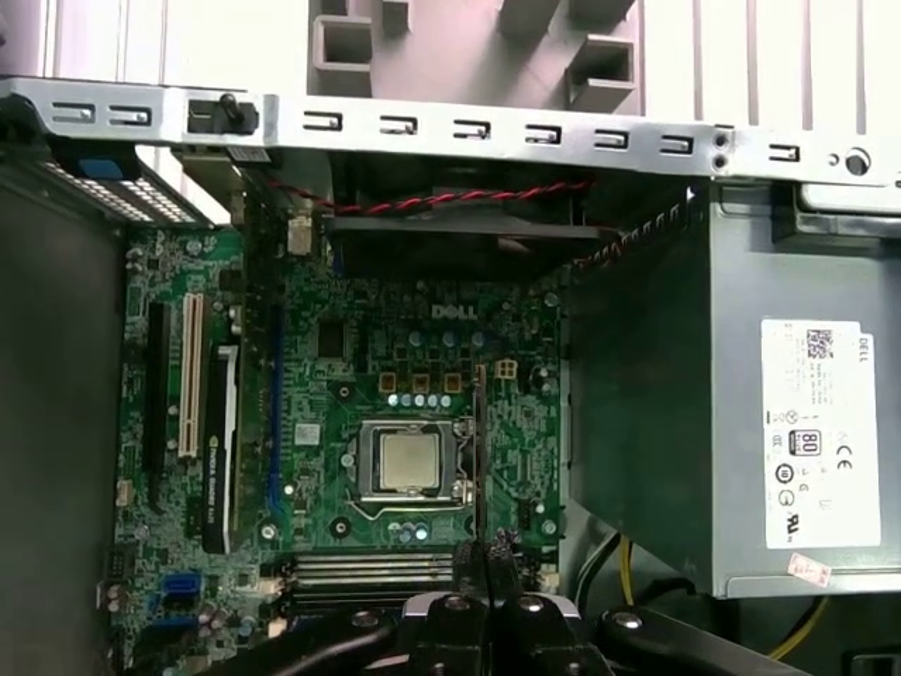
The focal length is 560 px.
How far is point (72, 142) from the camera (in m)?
0.17
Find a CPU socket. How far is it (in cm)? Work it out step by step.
Position in the image: (404, 458)
Edges: (354, 462), (458, 462)
Size in pixels = 458 - 354 = 104 px
Real size ≈ 5.8 cm
Distance from the camera = focal length × real size / size in pixels = 560 × 5.8 / 104 = 31.2 cm
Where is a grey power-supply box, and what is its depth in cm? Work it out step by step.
Position in the image: (736, 362)
Edges: (736, 188), (736, 596)
Size in pixels = 596 - 188 = 408 px
Real size ≈ 13.8 cm
Distance from the camera = focal length × real size / size in pixels = 560 × 13.8 / 408 = 18.9 cm
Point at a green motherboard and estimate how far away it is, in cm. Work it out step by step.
Position in the image: (299, 400)
Edges: (120, 439), (558, 459)
Size in pixels = √((558 - 120)² + (459 - 439)²) = 438 px
Real size ≈ 24.3 cm
Distance from the camera = focal length × real size / size in pixels = 560 × 24.3 / 438 = 31.1 cm
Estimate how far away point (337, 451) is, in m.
0.31
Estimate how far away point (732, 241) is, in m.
0.19
